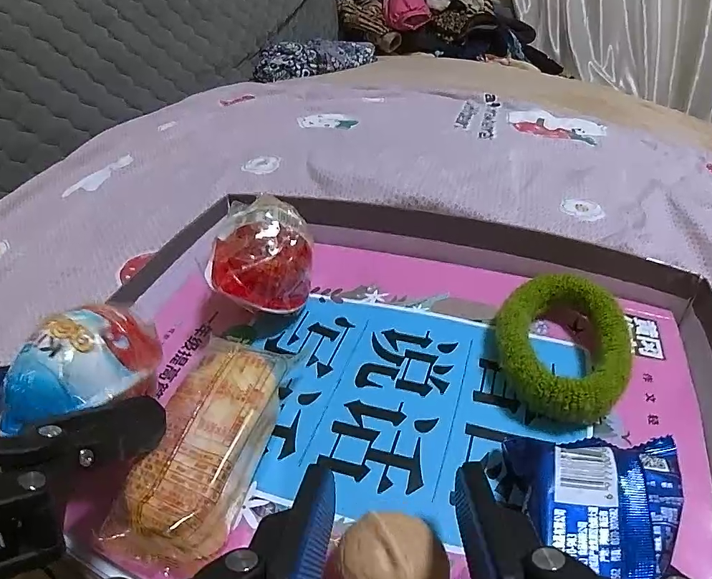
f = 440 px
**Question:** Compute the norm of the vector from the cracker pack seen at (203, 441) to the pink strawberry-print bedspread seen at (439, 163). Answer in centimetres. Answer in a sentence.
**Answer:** The straight-line distance between the cracker pack seen at (203, 441) and the pink strawberry-print bedspread seen at (439, 163) is 31.1 centimetres.

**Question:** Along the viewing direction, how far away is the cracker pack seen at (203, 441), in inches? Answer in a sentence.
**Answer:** The z-distance from the camera to the cracker pack seen at (203, 441) is 5.2 inches.

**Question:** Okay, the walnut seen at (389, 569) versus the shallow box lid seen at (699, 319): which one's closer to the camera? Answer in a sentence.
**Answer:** Between the walnut seen at (389, 569) and the shallow box lid seen at (699, 319), the one more in the foreground is the walnut.

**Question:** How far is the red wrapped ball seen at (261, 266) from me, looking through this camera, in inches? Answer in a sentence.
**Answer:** The red wrapped ball seen at (261, 266) appears at a camera distance of 7.7 inches.

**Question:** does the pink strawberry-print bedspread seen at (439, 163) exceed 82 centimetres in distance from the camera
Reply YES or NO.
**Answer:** NO

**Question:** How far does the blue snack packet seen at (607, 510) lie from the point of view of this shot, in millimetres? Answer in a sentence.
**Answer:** Seen from the camera, the blue snack packet seen at (607, 510) lies at a depth of 104 millimetres.

